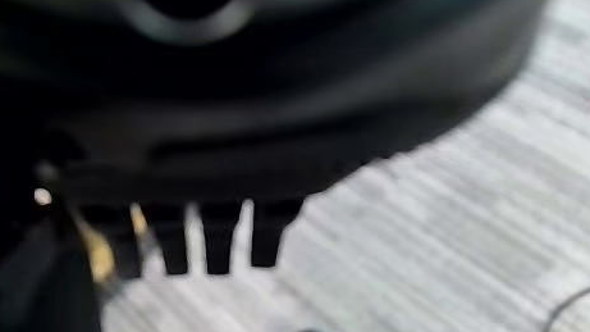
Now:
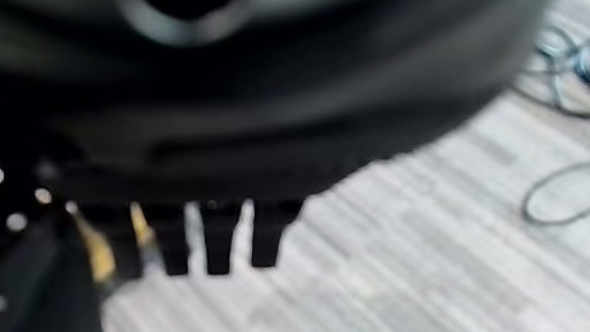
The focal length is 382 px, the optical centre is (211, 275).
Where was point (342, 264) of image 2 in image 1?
[388, 188]
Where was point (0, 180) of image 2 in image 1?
moved
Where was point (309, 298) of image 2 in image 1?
[354, 230]
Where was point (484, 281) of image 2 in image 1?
[559, 182]
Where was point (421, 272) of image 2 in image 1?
[483, 183]
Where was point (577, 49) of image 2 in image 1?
out of view
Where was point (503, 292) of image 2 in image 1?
[583, 193]
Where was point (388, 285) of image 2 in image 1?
[444, 203]
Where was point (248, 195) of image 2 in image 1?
on the gripper
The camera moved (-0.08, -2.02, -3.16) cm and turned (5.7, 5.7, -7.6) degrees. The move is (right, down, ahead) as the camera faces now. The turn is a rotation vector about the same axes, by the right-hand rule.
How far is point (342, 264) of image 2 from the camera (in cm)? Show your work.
In image 1: (388, 188)
Lens distortion: small
Without the rotation = (388, 188) rotated by (-5.7, -5.7, 7.6) degrees = (349, 250)
Disparity in y = 250 - 264 = -14 px
Pixels from centre = 250 - 275 = -25 px
Depth = (focal length * move down - pixels from centre * move ahead) / disparity = (382 * (-2.02) - (-25) * (-3.16)) / (-14) = (-771.64 - 79) / (-14) = -850.64 / (-14) = 60.8 cm
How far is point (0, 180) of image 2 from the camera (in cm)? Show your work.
In image 1: it moved, so can't triangulate
Depth ≈ 6.6 cm
